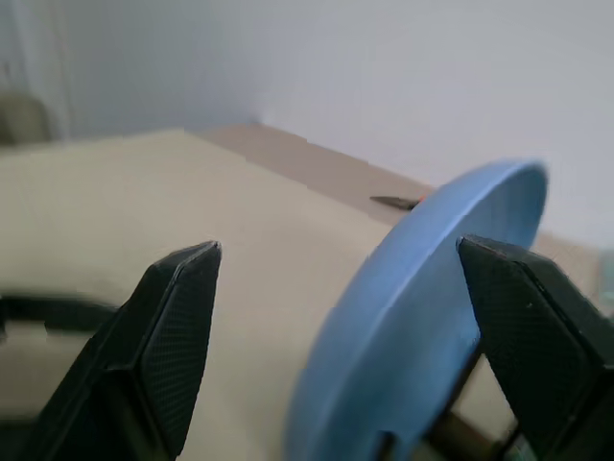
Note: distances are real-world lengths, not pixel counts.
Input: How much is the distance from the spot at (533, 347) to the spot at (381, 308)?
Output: Around 33 millimeters, point to point.
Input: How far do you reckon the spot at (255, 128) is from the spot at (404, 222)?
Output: Estimated: 714 millimeters.
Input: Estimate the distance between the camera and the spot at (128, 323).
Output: That's 63 millimeters.
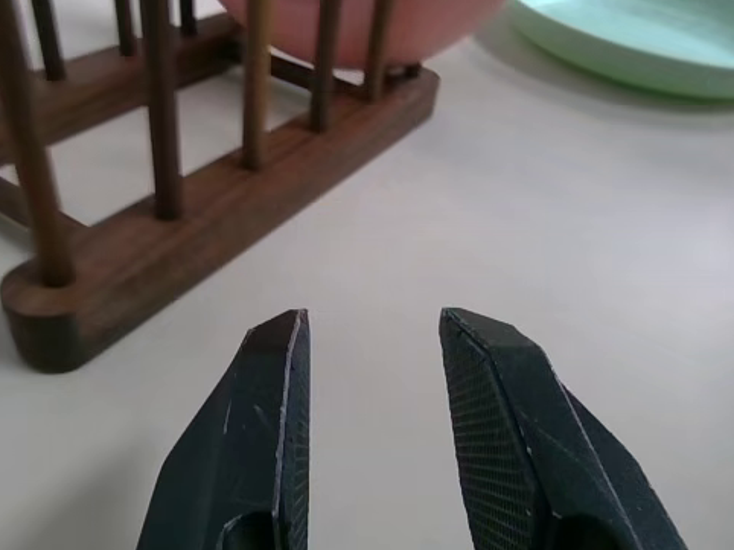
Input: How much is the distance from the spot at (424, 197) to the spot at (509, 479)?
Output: Around 172 millimeters, point to point.
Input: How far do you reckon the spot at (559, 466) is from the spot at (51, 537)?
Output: Estimated: 99 millimeters.
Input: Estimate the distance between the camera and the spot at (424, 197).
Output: That's 232 millimeters.
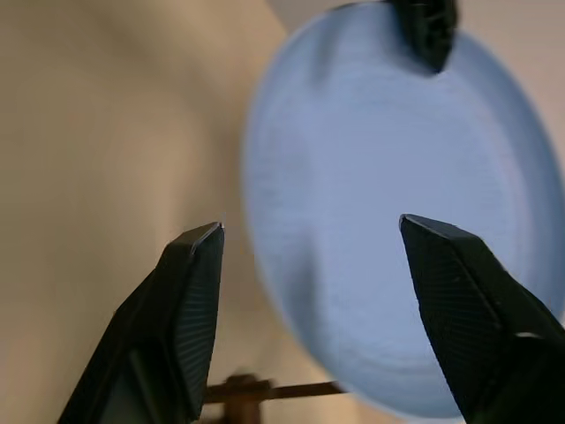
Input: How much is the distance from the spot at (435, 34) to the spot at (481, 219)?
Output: Around 102 millimeters, point to point.
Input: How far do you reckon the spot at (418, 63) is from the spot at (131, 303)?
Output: Estimated: 190 millimeters.
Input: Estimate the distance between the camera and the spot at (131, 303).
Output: That's 65 millimeters.
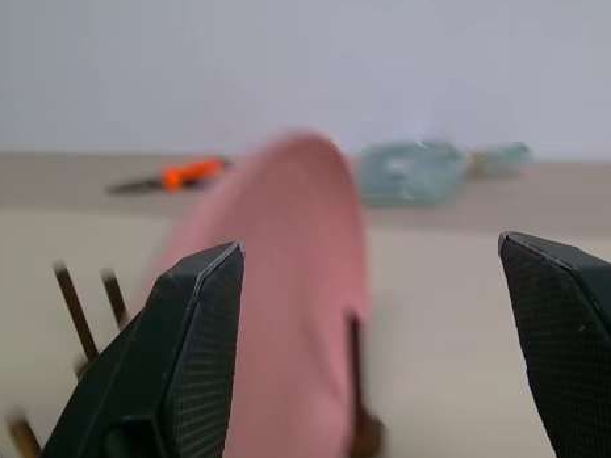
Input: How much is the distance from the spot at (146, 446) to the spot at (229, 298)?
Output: Around 32 millimeters, point to point.
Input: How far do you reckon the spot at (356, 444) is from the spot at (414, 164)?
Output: Estimated: 365 millimeters.
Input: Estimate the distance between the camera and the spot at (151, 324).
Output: That's 70 millimeters.
